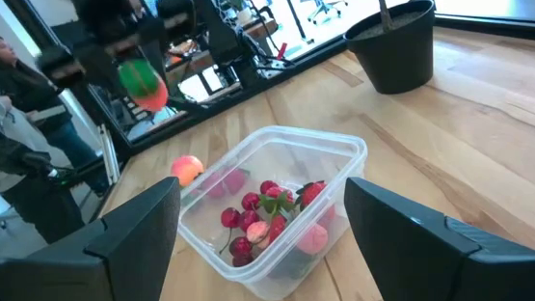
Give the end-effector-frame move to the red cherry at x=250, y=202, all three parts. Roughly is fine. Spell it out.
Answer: Left zero centimetres, then down fourteen centimetres, then forward twenty-two centimetres
